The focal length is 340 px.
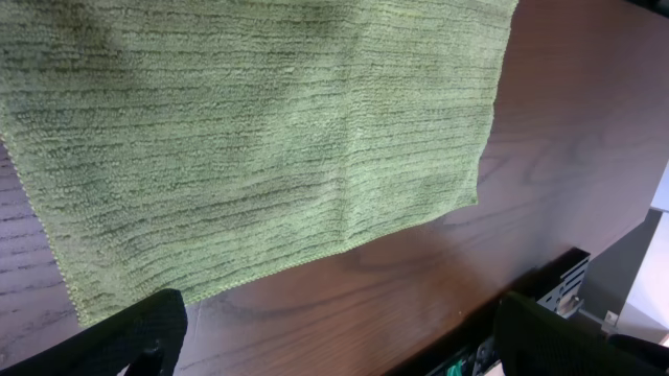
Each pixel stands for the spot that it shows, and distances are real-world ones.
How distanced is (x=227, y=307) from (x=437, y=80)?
20.8 centimetres

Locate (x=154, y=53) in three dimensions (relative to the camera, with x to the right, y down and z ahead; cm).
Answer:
(-7.8, -5.7, 14.3)

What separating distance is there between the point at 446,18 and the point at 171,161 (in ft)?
0.643

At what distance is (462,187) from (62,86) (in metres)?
0.283

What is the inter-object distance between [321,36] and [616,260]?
3.795 m

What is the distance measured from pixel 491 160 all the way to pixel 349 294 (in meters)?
0.182

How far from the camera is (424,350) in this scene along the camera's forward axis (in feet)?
1.220

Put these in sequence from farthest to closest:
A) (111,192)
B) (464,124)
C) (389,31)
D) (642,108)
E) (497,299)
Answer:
(642,108) > (497,299) > (464,124) > (389,31) > (111,192)

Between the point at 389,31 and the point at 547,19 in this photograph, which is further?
the point at 547,19

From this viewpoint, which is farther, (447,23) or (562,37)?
(562,37)

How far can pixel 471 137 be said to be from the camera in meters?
0.288

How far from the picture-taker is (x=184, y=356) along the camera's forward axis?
201 mm

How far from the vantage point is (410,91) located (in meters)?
0.231

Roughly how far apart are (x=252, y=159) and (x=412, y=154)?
0.408 ft

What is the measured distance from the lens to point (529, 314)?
7.9 cm

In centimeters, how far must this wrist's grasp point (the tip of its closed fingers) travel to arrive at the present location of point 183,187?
11.0

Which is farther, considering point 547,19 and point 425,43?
point 547,19

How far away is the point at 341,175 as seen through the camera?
222 mm

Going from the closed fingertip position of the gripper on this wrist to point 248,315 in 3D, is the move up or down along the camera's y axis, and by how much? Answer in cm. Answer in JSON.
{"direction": "down", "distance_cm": 4.8}

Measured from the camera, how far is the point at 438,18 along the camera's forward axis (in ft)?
0.735

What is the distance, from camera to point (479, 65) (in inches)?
10.36

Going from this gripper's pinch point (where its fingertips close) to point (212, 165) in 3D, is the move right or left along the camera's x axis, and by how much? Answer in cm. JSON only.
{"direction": "left", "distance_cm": 6.2}

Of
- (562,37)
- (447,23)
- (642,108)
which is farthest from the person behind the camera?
(642,108)

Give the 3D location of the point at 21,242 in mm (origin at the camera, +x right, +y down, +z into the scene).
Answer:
(-130, 22, 138)

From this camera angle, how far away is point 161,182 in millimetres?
162

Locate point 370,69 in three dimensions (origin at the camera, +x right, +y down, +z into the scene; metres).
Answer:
(0.021, -0.073, 0.207)

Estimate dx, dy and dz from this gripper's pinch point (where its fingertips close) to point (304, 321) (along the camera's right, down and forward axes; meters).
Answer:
(-0.022, 0.064, 0.153)
